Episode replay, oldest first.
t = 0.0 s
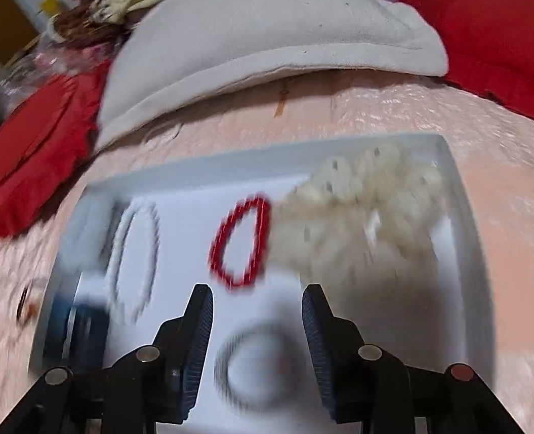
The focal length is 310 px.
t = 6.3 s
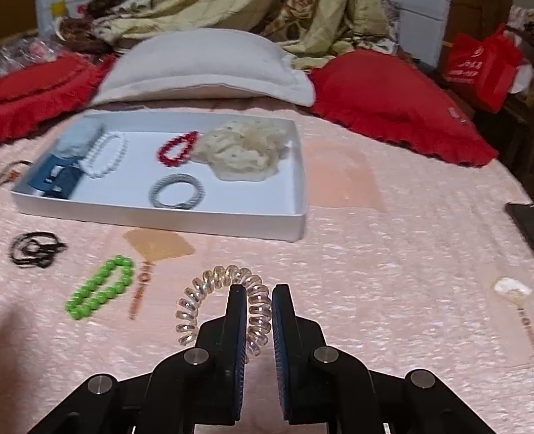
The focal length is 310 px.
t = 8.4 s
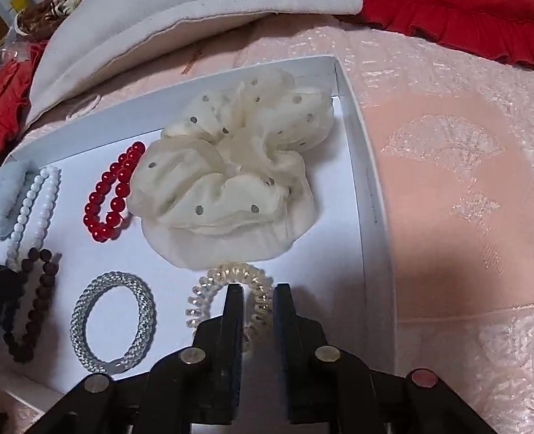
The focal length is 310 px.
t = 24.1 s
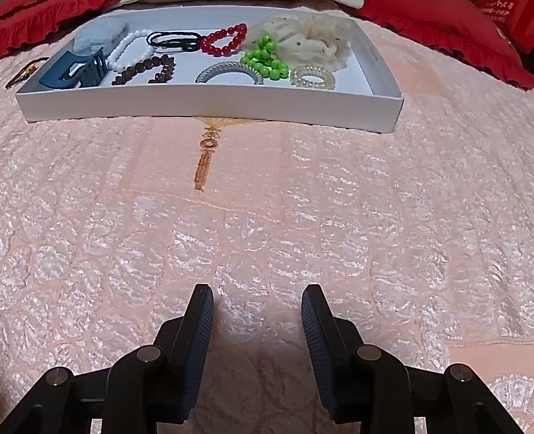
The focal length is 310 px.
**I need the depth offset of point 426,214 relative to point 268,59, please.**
My estimate is -0.089 m.

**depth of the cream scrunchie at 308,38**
0.289 m, roughly.

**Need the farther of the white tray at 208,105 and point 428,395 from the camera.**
The white tray at 208,105 lies farther out.

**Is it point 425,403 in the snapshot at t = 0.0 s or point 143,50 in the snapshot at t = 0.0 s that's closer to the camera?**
Point 425,403 in the snapshot at t = 0.0 s is nearer the lens.

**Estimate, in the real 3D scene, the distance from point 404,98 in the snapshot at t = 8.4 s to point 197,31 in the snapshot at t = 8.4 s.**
Roughly 0.195 m.

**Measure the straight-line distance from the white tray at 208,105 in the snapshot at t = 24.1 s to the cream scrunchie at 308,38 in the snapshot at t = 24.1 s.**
I get 0.152 m.

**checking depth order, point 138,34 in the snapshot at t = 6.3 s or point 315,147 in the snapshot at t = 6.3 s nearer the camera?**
It looks like point 315,147 in the snapshot at t = 6.3 s is nearer.

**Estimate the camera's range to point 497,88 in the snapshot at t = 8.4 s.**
Maybe 0.168 m.

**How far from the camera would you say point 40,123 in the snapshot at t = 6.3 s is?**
It's 0.443 m away.

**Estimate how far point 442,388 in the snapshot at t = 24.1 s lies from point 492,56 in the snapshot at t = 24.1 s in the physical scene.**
Straight line: 0.543 m.

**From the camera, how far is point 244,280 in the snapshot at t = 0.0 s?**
Depth: 0.211 m.

